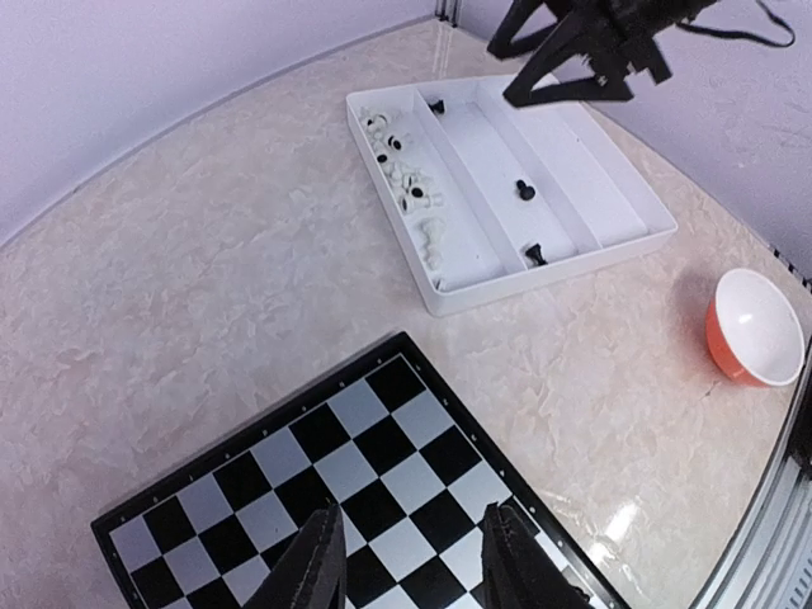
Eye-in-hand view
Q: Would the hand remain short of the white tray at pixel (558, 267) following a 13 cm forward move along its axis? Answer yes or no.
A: yes
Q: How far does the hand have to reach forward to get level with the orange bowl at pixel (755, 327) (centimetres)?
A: 23.6 cm
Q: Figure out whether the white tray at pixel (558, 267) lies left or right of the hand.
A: right
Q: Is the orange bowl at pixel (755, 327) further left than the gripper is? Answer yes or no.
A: no
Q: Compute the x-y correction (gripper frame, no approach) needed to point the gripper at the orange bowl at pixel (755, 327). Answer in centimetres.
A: right by 33.8 cm; down by 8.5 cm
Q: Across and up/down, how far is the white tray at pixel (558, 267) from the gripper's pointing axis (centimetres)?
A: right by 12.5 cm; down by 4.1 cm
